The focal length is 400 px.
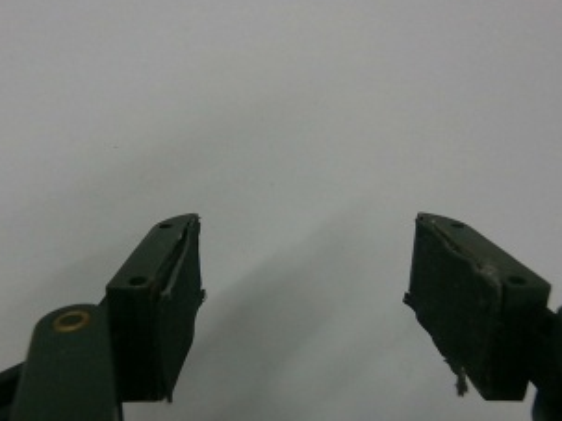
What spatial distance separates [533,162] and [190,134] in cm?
16.7

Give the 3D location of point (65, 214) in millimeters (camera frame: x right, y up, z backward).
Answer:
(-77, -1, -142)

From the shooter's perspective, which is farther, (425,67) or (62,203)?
(425,67)

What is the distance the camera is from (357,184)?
0.171 meters

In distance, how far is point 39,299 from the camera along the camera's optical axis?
129mm

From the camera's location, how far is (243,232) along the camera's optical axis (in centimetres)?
15.4

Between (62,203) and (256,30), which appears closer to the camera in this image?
(62,203)

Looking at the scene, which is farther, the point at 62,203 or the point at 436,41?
the point at 436,41

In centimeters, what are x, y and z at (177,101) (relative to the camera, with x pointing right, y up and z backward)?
(-4.5, 4.7, -17.1)

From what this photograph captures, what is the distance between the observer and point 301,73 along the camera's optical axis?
0.190m

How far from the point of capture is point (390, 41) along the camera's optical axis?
209 millimetres

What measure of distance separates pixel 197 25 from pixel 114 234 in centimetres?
11.2

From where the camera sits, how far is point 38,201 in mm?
143

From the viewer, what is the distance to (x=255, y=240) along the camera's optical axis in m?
0.154

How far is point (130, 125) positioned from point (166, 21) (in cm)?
6.3

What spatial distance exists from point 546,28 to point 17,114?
0.921ft

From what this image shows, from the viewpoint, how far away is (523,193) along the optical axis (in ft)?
0.634

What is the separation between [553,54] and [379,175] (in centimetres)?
14.5

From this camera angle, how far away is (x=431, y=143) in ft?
0.618

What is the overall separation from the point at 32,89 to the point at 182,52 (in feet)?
0.214

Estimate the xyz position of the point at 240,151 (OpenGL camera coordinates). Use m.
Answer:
(-0.017, 0.025, -0.167)
